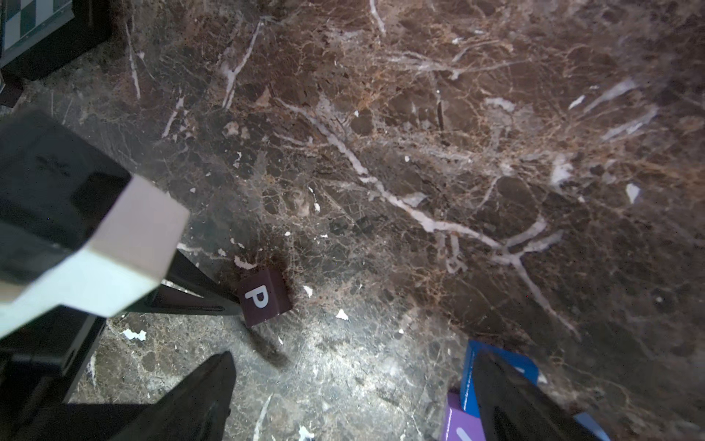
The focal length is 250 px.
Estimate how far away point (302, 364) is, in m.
0.170
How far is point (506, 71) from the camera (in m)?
0.144
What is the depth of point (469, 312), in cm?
14.1
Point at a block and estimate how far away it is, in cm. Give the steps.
Location: (265, 302)
Endpoints: (241, 304), (284, 285)
Span in pixels = sqrt((284 - 241)^2 + (304 - 285)^2) = 47 px
True span: about 3.5 cm
Depth = focal length * true span / span in pixels = 250 * 3.5 / 47 = 18.6 cm
